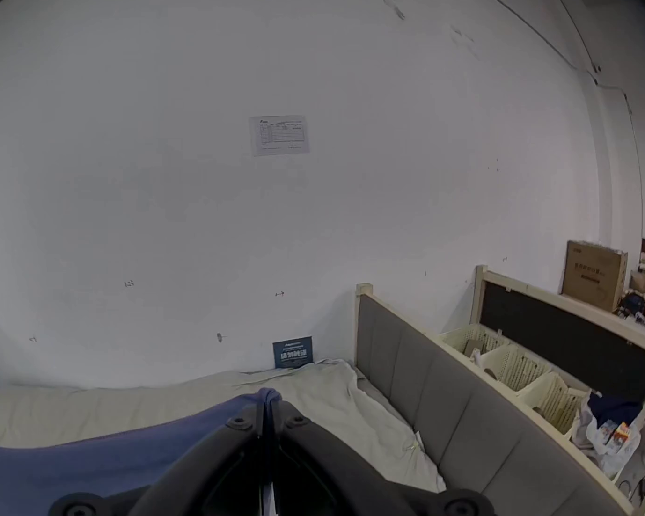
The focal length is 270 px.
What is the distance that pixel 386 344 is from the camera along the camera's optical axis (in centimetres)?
84.1

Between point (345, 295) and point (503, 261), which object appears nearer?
point (345, 295)

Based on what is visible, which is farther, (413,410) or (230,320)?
(230,320)

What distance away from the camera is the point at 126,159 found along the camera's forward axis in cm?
78.4

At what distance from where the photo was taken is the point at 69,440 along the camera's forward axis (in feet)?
1.501

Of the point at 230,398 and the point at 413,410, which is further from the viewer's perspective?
the point at 230,398

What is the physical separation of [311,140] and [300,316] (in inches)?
28.53

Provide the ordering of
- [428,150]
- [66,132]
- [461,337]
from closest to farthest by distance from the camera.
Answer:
[66,132], [428,150], [461,337]

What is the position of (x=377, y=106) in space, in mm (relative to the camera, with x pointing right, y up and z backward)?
(269, 674, -1070)

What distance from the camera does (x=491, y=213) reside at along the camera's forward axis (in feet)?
4.544

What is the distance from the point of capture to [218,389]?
90.0 centimetres

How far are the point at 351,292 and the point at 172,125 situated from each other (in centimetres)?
100.2

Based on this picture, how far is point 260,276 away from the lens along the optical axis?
1023 mm

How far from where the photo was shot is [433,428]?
1.854 feet

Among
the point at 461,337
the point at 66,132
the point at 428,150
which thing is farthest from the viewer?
the point at 461,337

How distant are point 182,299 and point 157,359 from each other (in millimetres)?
305

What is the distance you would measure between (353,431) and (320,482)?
77.5 cm

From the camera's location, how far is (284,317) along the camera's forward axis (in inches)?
42.51

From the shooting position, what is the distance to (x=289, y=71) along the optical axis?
3.059 ft

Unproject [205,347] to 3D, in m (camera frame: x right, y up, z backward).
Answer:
(-0.480, -0.369, -0.983)

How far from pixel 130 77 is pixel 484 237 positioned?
1898mm

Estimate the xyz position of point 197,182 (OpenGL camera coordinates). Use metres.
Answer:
(-0.452, 0.295, -0.894)

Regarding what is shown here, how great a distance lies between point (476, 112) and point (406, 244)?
3.039 ft
